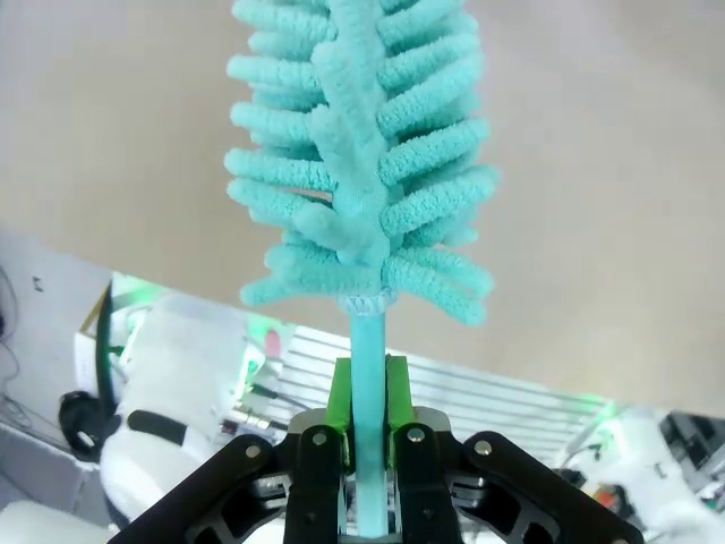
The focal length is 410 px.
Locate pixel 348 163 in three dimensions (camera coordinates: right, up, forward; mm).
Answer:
(-3, 26, 92)

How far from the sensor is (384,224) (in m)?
0.102

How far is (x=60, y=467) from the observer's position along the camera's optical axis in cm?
202.1

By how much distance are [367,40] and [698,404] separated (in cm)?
69.9

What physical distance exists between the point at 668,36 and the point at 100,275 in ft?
5.969

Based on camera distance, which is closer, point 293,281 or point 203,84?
point 293,281

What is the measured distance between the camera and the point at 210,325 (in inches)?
17.94

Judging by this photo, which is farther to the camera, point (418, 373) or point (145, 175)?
point (418, 373)

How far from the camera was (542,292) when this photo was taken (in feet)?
1.066

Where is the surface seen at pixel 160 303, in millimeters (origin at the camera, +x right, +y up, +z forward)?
(-250, -31, 465)

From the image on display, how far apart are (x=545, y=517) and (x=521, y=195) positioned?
0.238 meters

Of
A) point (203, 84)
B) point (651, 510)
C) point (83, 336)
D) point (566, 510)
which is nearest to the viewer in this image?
point (566, 510)

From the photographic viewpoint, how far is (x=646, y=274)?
12.57 inches

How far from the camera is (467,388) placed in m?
0.594

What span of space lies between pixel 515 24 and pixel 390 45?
0.560 ft

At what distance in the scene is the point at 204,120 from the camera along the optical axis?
0.770 ft

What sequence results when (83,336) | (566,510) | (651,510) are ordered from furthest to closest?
(83,336)
(651,510)
(566,510)

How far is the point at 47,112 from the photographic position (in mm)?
215

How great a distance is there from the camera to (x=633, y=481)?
580mm

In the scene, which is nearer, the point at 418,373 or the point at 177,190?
the point at 177,190

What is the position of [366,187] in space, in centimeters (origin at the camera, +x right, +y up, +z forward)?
(0.1, 2.2, 9.7)

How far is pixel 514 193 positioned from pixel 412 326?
13.7 centimetres

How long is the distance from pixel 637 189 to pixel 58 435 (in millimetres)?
3184
